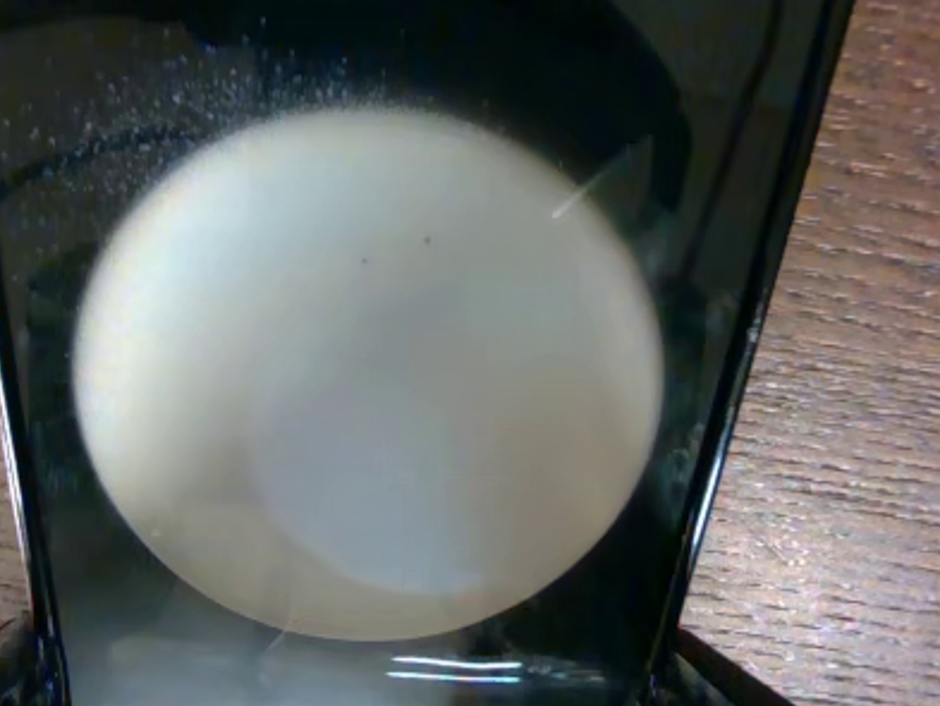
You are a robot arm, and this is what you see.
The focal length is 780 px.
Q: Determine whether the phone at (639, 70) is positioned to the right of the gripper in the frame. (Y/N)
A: Y.
